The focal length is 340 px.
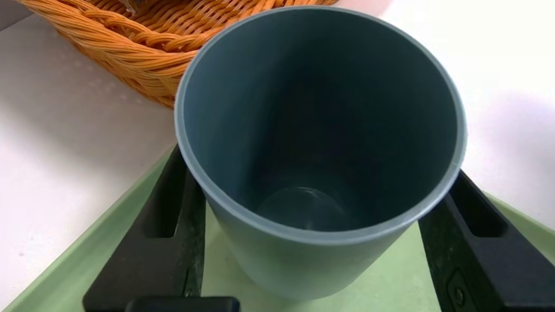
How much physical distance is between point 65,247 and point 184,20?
0.163 metres

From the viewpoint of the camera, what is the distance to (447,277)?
0.300 ft

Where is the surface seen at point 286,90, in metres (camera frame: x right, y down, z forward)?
(0.003, -0.025, 0.126)

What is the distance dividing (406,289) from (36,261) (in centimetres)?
18.2

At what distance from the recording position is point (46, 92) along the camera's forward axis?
0.715 feet

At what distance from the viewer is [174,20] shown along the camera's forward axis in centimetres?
23.9

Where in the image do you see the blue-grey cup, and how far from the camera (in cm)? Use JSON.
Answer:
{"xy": [319, 144], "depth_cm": 14.8}

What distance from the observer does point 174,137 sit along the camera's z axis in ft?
0.679

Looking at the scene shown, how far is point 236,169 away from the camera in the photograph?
0.140m

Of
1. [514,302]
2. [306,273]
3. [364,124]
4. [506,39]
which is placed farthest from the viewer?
[506,39]

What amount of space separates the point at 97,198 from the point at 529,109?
291 mm

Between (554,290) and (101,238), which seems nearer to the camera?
(554,290)

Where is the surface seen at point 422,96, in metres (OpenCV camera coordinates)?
(0.042, -0.017, 0.097)

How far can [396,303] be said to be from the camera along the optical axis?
0.542ft

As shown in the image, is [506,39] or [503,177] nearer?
[503,177]

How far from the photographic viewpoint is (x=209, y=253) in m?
0.170

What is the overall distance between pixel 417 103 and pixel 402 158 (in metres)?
0.020

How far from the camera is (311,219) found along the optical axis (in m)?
0.166
